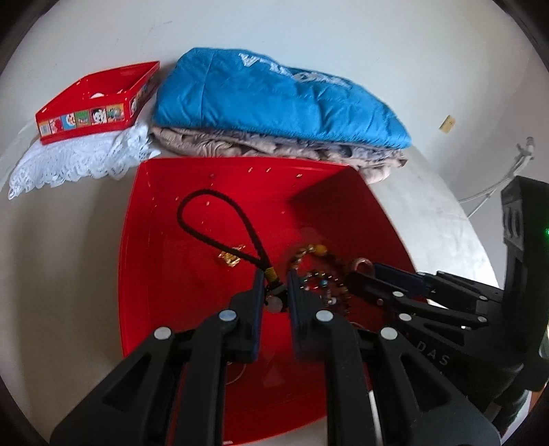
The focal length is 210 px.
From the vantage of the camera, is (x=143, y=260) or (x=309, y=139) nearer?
(x=143, y=260)

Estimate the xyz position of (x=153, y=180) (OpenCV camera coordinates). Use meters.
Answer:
(-0.123, -0.046, 0.185)

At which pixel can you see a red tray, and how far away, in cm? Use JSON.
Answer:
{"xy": [144, 261], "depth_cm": 16.7}

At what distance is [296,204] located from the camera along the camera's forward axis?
27.8 centimetres

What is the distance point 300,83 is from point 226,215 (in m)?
0.257

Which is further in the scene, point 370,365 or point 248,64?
point 248,64

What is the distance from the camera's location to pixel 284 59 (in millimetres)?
419

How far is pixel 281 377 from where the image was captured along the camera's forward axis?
152 mm

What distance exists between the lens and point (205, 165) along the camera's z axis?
0.196m

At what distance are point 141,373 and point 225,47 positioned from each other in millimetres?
580

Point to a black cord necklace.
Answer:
(220, 237)

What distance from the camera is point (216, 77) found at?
244 mm

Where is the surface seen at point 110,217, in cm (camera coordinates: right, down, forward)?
(-19.2, -1.0, 18.9)

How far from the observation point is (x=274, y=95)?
265 millimetres

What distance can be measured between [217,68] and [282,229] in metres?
0.266

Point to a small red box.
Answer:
(96, 103)

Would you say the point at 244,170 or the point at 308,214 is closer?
the point at 244,170

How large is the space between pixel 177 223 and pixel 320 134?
0.239 metres

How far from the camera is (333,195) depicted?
0.909 ft

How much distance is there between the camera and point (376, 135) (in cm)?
31.8
